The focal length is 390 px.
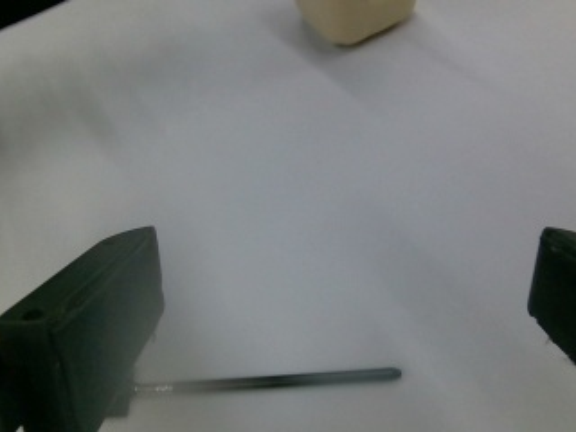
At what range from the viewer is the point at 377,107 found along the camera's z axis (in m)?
0.274

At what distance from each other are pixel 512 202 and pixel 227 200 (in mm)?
173

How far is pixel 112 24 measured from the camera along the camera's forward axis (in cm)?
41.3

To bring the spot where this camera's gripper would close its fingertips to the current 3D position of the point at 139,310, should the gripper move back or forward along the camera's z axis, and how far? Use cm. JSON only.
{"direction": "back", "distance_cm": 3.1}

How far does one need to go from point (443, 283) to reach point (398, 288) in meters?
0.023

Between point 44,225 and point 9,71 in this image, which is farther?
point 9,71

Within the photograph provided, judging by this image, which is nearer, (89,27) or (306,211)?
(306,211)

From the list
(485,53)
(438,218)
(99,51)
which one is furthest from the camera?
(99,51)

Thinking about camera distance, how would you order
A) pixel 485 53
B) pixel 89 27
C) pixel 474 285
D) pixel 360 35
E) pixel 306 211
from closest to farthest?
1. pixel 474 285
2. pixel 306 211
3. pixel 485 53
4. pixel 360 35
5. pixel 89 27

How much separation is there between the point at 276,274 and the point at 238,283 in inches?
0.90

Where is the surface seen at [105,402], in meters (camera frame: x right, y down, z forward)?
(-0.032, 0.033, 0.070)

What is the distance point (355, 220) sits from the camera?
232 millimetres

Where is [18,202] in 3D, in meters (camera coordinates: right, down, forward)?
(-0.203, -0.010, 0.306)

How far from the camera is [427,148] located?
24.6 centimetres

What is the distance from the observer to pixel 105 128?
32.7 cm

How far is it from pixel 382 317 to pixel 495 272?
0.064 metres

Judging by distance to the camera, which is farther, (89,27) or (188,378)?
(89,27)

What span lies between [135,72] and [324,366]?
30.4 centimetres

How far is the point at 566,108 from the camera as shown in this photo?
9.33 inches

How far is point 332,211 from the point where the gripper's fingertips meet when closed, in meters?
0.128

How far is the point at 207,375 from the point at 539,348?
16.3 cm

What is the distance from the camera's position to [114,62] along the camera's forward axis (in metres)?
0.375

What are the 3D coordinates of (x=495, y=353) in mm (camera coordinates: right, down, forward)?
(98, 65, 179)

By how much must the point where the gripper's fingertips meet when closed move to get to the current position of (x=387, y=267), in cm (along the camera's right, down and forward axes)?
(4.0, 2.2, 10.1)

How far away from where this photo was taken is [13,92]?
1.271 ft

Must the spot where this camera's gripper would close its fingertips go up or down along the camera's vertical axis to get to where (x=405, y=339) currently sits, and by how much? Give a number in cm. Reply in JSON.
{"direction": "down", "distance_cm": 5.5}

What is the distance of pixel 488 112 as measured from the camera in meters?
0.249
